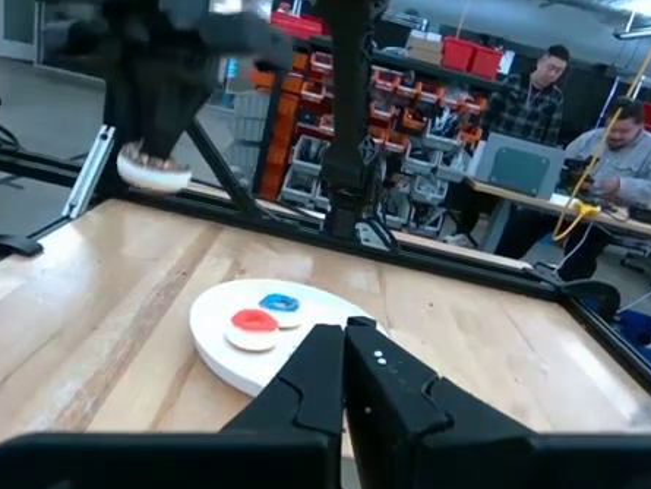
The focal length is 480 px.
Please identify which of the spot at pixel (442, 199) and the white plate @ (250, 356) is nearest the camera. Reply in plain English.
Answer:
The white plate @ (250, 356) is closer to the camera.
Compute the depth of the spot at pixel (594, 141) in camera coordinates. Reply in plain English.
Answer:
Roughly 216.0 centimeters.
Which is more close to camera, the spot at pixel (173, 25) or the tiny red donut @ (252, 324)? Reply in plain English.
Answer:
Going with the spot at pixel (173, 25).
Depth of the spot at pixel (642, 254) from the viewer? Reply in plain English.
Answer:
362.4 centimeters or so.
